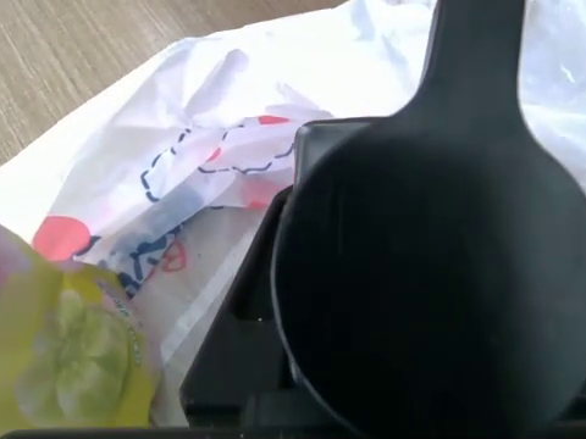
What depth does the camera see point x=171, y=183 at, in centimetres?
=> 18.9cm.
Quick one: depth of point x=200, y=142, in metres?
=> 0.191m.
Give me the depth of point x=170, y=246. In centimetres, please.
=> 22.1cm.
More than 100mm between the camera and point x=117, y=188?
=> Yes.
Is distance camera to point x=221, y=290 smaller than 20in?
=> Yes.
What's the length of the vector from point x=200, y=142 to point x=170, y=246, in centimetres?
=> 6.4cm.
